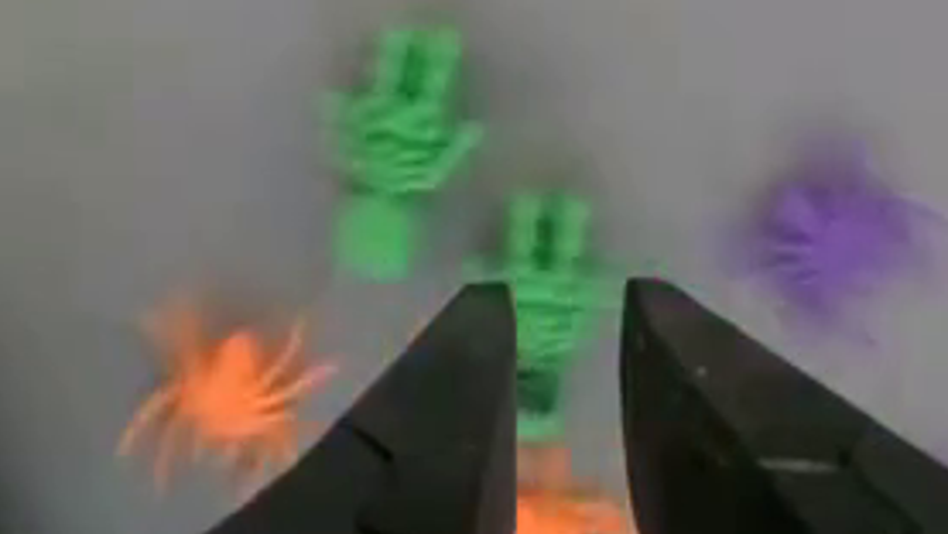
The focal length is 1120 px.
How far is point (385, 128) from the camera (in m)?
0.15
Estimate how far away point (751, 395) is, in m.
0.08
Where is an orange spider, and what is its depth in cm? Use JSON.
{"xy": [231, 388], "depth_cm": 16.3}
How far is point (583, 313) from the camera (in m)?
0.16
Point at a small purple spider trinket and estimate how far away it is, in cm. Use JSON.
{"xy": [840, 231], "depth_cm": 15.5}
